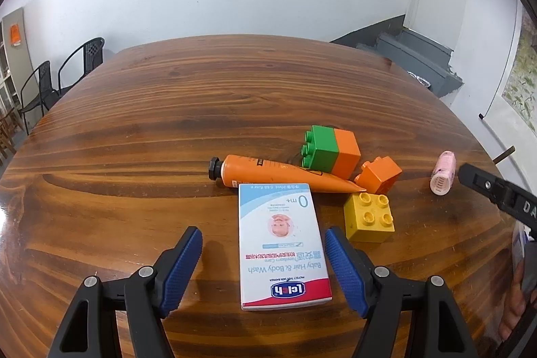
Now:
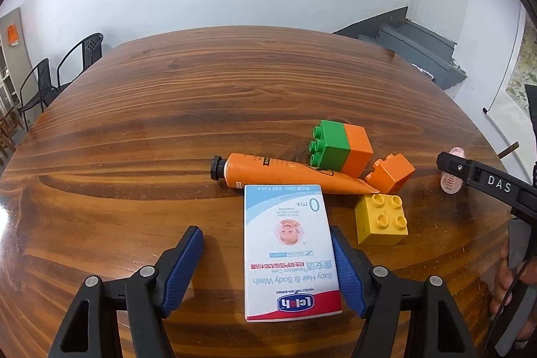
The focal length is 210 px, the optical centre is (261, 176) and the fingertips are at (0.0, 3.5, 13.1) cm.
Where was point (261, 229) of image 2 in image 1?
[254, 223]
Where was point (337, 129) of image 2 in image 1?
[327, 133]
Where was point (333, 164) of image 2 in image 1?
[323, 166]
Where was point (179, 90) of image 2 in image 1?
[179, 96]
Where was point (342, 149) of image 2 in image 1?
[331, 152]
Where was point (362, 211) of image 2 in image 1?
[350, 209]
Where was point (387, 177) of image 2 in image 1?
[374, 178]
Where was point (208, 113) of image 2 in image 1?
[207, 118]
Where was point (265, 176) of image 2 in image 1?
[258, 175]
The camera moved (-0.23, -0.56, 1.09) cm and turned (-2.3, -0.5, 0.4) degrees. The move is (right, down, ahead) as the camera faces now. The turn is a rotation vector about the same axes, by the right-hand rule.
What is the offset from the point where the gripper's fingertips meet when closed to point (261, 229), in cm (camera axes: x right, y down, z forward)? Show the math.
Same point in image 1: (254, 223)
Lens distortion: small
Corrected for the turn = (254, 223) rotated by (2.3, 0.5, -0.4) degrees = (256, 214)
Parallax in y = 214 - 229 = -15 px
Pixels from centre = 214 - 176 = 38 px
Depth = (focal length · move down - pixels from centre · move ahead) / parallax = (210 · (-0.56) - 38 · 1.09) / (-15) = (-117.6 - 41.42) / (-15) = -159.02 / (-15) = 10.6 cm
Right of the camera = (x - centre x) · depth / focal length = (261 - 261) · 10.6 / 210 = 0.0 cm
Down from the camera = (y - centre y) · depth / focal length = (229 - 176) · 10.6 / 210 = 2.7 cm
Offset = (right, down, depth) - fingertips = (0.0, 2.7, 10.6) - (0.0, 3.5, 13.1) = (0.0, -0.8, -2.5) cm
Between the fingers? maybe
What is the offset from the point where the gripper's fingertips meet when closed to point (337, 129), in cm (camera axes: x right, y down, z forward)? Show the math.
Same point in image 1: (327, 133)
Lens distortion: small
Corrected for the turn = (327, 133) rotated by (2.3, 0.5, -0.4) degrees = (329, 124)
Parallax in x = 329 - 337 = -8 px, too small to triangulate
Depth ≈ 15.0 cm
Right of the camera ≈ 5.8 cm
Down from the camera ≈ -3.6 cm
Offset = (right, down, depth) - fingertips = (5.8, -3.6, 15.0) - (0.0, 3.5, 13.1) = (5.8, -7.1, 1.9) cm
Between the fingers? no
